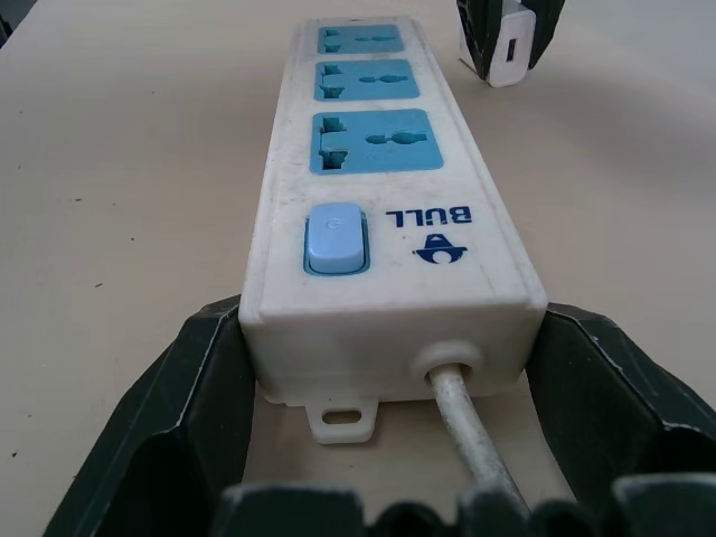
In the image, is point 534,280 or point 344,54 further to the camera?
point 344,54

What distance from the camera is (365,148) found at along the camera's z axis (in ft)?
0.37

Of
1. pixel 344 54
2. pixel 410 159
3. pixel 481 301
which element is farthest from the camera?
pixel 344 54

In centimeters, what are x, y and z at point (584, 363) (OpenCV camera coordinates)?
(3.7, 1.5, 7.0)

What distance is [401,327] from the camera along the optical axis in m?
0.08

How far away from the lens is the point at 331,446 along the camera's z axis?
0.10 meters

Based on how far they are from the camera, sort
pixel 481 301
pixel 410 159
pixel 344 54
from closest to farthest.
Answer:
1. pixel 481 301
2. pixel 410 159
3. pixel 344 54

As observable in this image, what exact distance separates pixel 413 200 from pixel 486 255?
0.02 meters

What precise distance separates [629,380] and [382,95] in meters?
0.10

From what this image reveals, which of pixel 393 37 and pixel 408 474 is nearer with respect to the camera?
pixel 408 474

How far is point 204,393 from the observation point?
6.3 centimetres

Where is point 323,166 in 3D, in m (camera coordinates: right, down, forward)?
(-0.007, -0.026, 0.114)

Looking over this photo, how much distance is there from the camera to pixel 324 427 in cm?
9.4

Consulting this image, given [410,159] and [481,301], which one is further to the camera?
[410,159]

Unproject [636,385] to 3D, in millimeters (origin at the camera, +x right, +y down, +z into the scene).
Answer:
(41, 17, 63)

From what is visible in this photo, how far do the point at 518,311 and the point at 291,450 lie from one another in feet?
0.18

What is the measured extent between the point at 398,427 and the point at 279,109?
0.09m

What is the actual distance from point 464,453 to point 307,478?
0.04 metres

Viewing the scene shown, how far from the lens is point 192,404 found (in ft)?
0.20

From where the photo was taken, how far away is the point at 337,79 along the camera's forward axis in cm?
14.1

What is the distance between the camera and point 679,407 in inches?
2.38

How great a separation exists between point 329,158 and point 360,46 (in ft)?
0.24

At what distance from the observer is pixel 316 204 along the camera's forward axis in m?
0.10
